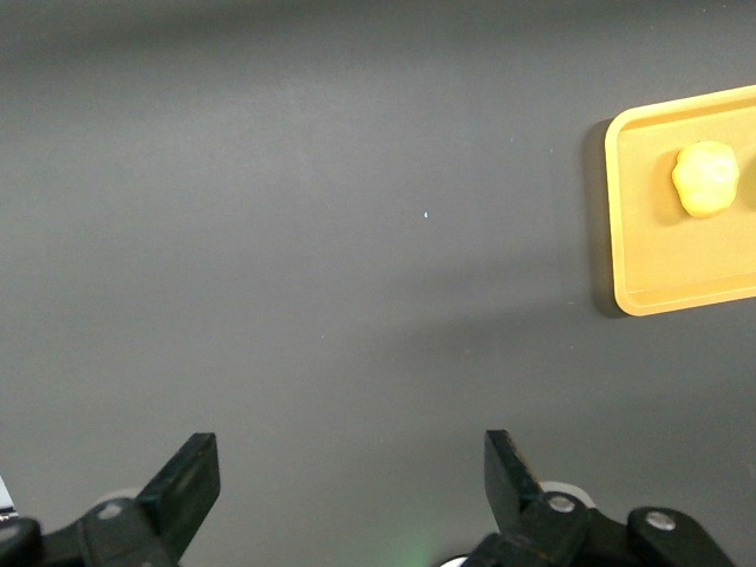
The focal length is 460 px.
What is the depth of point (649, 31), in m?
0.550
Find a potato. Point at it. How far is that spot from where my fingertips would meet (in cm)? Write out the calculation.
Where the fingertips would meet: pixel (352, 461), depth: about 16.4 cm
Potato: pixel (708, 177), depth: about 55.0 cm
Ahead = object depth - fingertip depth = 55.0 - 16.4 = 38.6 cm
Right of the fingertips: about 40.7 cm
Down from the fingertips: about -19.7 cm
Straight-line distance = sqrt(ahead^2 + right^2 + down^2) = sqrt(38.6^2 + 40.7^2 + (-19.7)^2) = 59.5 cm
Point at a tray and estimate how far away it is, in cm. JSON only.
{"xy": [632, 253], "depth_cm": 60.9}
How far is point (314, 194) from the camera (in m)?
0.596
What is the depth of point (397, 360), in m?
0.647
